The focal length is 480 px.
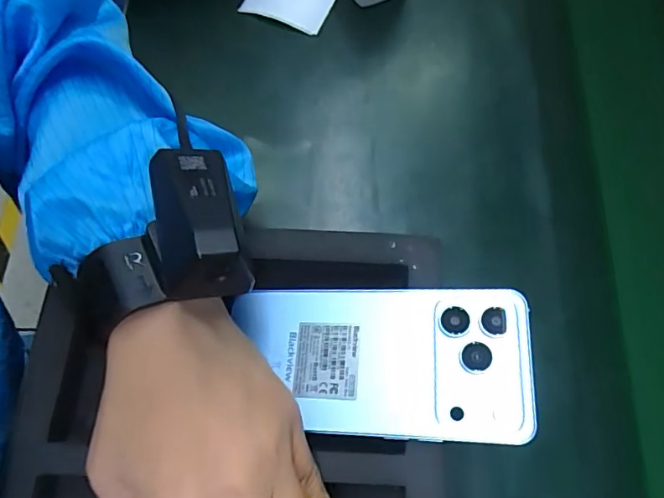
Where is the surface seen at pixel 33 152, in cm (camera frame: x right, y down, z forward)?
(-14.3, -4.7, 23.8)

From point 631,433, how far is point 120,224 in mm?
344

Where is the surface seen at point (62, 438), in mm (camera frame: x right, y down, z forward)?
(-135, 95, 249)

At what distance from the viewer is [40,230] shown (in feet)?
0.714

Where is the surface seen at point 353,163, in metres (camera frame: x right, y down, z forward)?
(0.017, -0.067, 0.377)

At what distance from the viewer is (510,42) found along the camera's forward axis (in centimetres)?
39.7

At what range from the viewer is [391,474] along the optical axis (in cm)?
24.0

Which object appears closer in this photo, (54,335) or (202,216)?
(202,216)

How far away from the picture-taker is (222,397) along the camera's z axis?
0.209 metres

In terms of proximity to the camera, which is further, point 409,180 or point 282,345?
point 409,180

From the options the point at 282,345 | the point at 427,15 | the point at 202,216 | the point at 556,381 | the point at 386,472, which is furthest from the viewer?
the point at 427,15

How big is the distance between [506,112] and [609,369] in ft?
0.699

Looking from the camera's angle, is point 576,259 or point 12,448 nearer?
point 12,448

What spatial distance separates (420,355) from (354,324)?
4.0cm

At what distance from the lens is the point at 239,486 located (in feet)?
0.626

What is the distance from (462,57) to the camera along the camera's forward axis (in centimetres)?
39.9

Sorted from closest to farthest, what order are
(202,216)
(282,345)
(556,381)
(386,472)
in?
1. (202,216)
2. (386,472)
3. (282,345)
4. (556,381)

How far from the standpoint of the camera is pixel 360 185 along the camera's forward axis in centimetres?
36.4

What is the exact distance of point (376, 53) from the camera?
417mm

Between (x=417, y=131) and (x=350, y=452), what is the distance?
25.8cm

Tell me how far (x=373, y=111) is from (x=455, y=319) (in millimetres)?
220

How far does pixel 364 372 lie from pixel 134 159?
15.6cm

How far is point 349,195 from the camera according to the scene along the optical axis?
0.359 m
